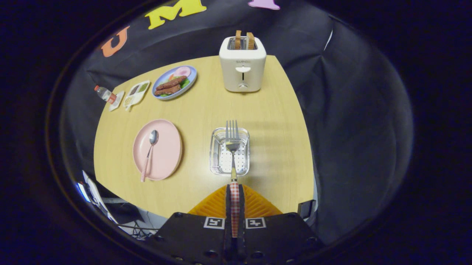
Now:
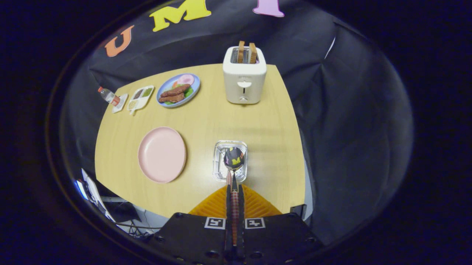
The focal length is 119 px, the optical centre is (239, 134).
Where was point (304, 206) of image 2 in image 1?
[313, 201]
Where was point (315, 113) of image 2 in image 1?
[317, 105]
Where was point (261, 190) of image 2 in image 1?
[265, 186]
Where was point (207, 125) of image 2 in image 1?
[204, 116]
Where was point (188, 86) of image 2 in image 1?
[185, 77]
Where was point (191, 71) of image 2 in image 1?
[187, 63]
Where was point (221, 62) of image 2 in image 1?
[218, 52]
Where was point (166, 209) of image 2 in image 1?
[164, 209]
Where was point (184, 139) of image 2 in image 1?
[180, 131]
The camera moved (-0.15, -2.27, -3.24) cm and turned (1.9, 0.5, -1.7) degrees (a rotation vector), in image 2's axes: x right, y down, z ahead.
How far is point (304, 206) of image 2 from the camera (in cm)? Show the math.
Same point in image 1: (313, 201)
Lens distortion: too large to triangulate
Depth by eye: about 26.7 cm
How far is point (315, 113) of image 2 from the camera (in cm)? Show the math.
Same point in image 1: (317, 105)
Lens distortion: too large to triangulate
Depth by eye: about 74.4 cm
